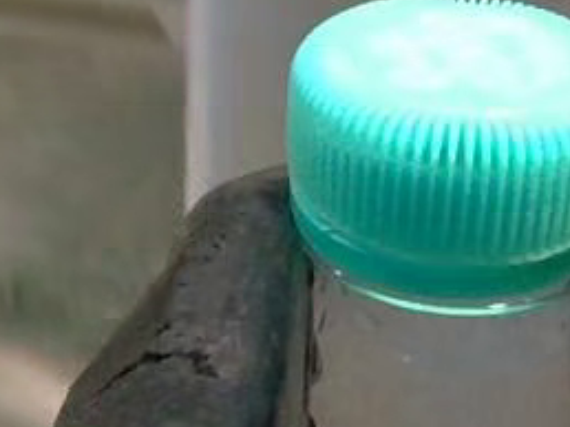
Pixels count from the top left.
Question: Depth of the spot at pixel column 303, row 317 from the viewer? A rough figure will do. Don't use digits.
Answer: eight centimetres

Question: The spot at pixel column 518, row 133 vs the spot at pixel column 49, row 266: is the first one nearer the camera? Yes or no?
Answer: yes

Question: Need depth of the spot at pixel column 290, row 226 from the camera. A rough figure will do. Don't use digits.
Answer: eight centimetres

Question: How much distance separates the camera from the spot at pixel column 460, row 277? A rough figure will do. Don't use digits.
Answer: seven centimetres

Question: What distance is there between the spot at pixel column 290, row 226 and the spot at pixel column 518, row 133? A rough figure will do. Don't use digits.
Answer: two centimetres

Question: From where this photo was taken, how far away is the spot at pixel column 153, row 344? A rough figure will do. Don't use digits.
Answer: seven centimetres

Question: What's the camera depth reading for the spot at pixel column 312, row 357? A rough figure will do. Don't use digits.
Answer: eight centimetres

